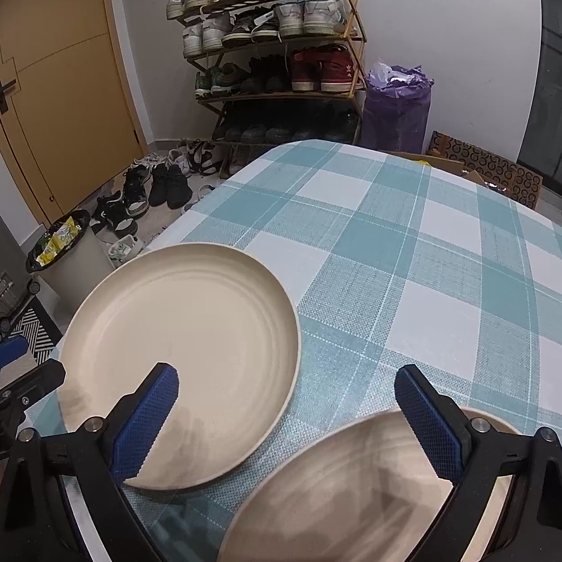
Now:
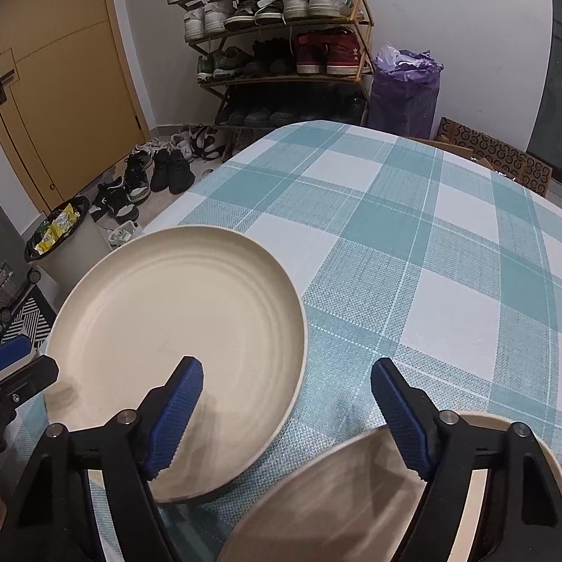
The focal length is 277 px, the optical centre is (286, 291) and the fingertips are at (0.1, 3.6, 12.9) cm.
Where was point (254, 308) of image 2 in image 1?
[254, 319]
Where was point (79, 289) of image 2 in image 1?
[91, 302]
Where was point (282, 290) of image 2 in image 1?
[279, 301]
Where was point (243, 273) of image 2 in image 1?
[243, 287]
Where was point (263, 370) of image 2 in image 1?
[261, 373]
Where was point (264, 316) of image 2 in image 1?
[263, 325]
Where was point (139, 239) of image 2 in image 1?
[145, 255]
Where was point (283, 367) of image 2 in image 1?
[279, 370]
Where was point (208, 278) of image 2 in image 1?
[211, 292]
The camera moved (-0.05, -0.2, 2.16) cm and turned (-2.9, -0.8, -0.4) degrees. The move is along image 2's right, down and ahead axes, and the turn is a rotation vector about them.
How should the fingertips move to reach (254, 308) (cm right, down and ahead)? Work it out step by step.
In image 1: (254, 319)
Lens distortion: small
With the camera's turn undone = (254, 319) rotated by (2.9, 0.8, 0.4) degrees = (258, 305)
Disparity in x = 258 - 254 = 4 px, too small to triangulate
Estimated depth ≈ 18.2 cm
Right of the camera = (x - centre x) × depth / focal length = (254 - 286) × 18.2 / 277 = -2.1 cm
Down from the camera = (y - centre y) × depth / focal length = (308 - 291) × 18.2 / 277 = 1.1 cm
From the fingertips = (right, down, depth) - fingertips = (-2.1, 1.1, 18.2) - (0.1, 3.6, 12.9) = (-2.2, -2.5, 5.3) cm
Between the fingers? no
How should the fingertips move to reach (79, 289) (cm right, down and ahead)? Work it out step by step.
In image 1: (91, 302)
Lens distortion: too large to triangulate
Estimated depth ≈ 18.3 cm
Right of the camera ≈ -17.2 cm
Down from the camera ≈ -0.1 cm
From the fingertips = (right, down, depth) - fingertips = (-17.2, -0.1, 18.3) - (0.1, 3.6, 12.9) = (-17.3, -3.7, 5.4) cm
Between the fingers? no
